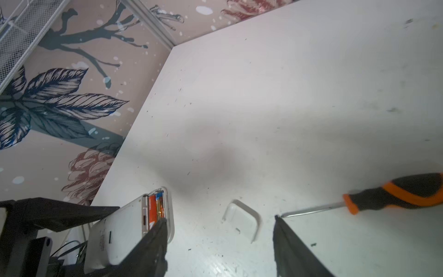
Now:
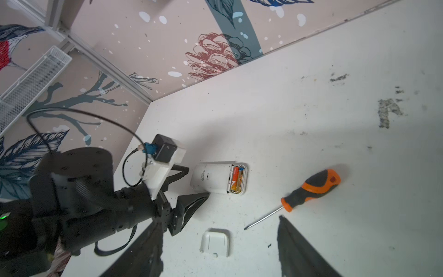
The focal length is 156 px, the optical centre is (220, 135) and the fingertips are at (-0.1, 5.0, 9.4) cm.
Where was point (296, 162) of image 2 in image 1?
[373, 149]
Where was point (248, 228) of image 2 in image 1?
[286, 217]
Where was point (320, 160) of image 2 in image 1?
[421, 154]
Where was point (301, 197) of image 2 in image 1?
[380, 202]
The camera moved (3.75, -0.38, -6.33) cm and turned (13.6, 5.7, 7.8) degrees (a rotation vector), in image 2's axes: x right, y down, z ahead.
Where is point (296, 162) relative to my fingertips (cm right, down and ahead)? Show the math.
In image 1: (373, 149)
Lens distortion: small
Without the rotation = (373, 149) rotated by (-13.6, -5.7, -7.8) degrees = (352, 166)
Parallax in x = 352 − 296 = 56 px
Pixels from centre = 352 − 220 = 132 px
Depth = (focal length × move right − pixels from centre × move ahead) ÷ parallax = (156 × 3.75 − 132 × (-6.33)) ÷ 56 = (585 − (-835.56)) ÷ 56 = 1420.56 ÷ 56 = 25.4 cm
Right of the camera ≈ 12.3 cm
Down from the camera ≈ 4.0 cm
Offset = (right, down, depth) − fingertips = (12.3, 4.0, 25.4) − (-0.1, 5.0, 9.4) = (12.4, -1.0, 16.0) cm
Between the fingers? no
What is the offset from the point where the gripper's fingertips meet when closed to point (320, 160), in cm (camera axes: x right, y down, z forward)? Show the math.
In image 1: (421, 154)
Lens distortion: small
Without the rotation = (421, 154) rotated by (-13.6, -5.7, -7.8) degrees = (393, 164)
Parallax in x = 393 − 320 = 73 px
Pixels from centre = 393 − 220 = 173 px
Depth = (focal length × move right − pixels from centre × move ahead) ÷ parallax = (156 × 3.75 − 173 × (-6.33)) ÷ 73 = (585 − (-1095.09)) ÷ 73 = 1680.09 ÷ 73 = 23.0 cm
Right of the camera ≈ 14.8 cm
Down from the camera ≈ 3.3 cm
Offset = (right, down, depth) − fingertips = (14.8, 3.3, 23.0) − (-0.1, 5.0, 9.4) = (14.9, -1.7, 13.6) cm
Between the fingers? no
